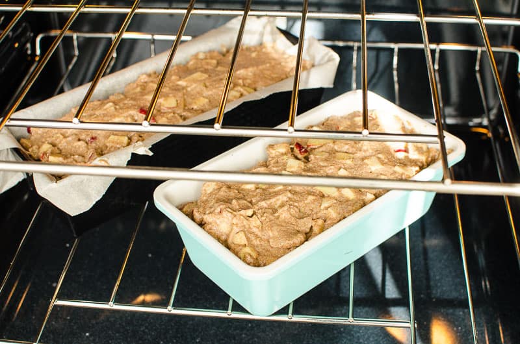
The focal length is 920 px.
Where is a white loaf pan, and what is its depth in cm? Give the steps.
Pixel: (318, 249)
Endpoints: (193, 262), (463, 150)
Span in the image = sqrt((463 - 193)^2 + (262 - 150)^2) = 292 px
True span ≈ 21.2 cm
Depth = focal length * true span / span in the image = 920 * 21.2 / 292 = 66.8 cm
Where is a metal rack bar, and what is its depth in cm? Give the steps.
Pixel: (224, 132)
Endpoints: (10, 122), (435, 138)
Span in the image = sqrt((435 - 10)^2 + (138 - 122)^2) = 425 px
True span ≈ 26.2 cm
Depth = focal length * true span / span in the image = 920 * 26.2 / 425 = 56.7 cm
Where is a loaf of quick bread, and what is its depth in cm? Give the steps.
Pixel: (305, 206)
Endpoints: (209, 233), (422, 143)
Span in the image = sqrt((422 - 209)^2 + (233 - 143)^2) = 231 px
True span ≈ 17.0 cm
Depth = focal length * true span / span in the image = 920 * 17.0 / 231 = 67.7 cm
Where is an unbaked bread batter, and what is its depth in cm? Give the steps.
Pixel: (170, 106)
Endpoints: (30, 153), (309, 61)
Span in the image = sqrt((309 - 30)^2 + (153 - 61)^2) = 294 px
True span ≈ 25.5 cm
Depth = focal length * true span / span in the image = 920 * 25.5 / 294 = 79.8 cm
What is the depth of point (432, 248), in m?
0.83
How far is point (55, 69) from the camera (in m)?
0.94
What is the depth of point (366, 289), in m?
0.80
